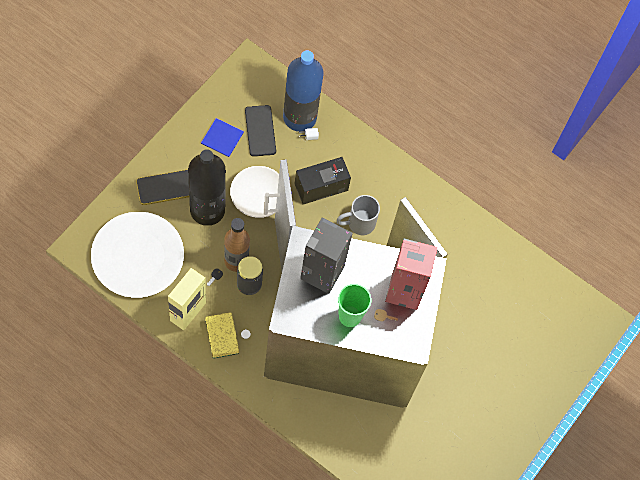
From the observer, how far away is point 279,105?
11.601ft

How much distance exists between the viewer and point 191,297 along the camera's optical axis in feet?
10.34

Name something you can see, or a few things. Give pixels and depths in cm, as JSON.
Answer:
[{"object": "box", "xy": [187, 299], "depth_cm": 313.1}, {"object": "tile", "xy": [222, 137], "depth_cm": 348.3}]

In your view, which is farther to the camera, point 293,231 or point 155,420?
point 155,420

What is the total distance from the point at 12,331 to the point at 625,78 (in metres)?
2.04

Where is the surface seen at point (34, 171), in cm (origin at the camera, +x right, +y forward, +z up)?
(-86.8, 415.2, 20.8)

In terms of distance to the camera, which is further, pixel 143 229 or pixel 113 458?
pixel 113 458

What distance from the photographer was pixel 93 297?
13.165ft

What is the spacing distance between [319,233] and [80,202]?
1.50 meters

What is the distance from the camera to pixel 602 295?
3.40 m

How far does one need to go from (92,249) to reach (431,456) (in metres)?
0.96

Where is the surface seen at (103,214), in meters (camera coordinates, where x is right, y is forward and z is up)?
(-0.537, 3.386, 0.063)

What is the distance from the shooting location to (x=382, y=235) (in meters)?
3.42

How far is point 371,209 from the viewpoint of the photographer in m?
3.41

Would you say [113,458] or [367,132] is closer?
[367,132]

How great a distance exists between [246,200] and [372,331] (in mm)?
633

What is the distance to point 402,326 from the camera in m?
2.96

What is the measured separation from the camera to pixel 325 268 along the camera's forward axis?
285.7 centimetres
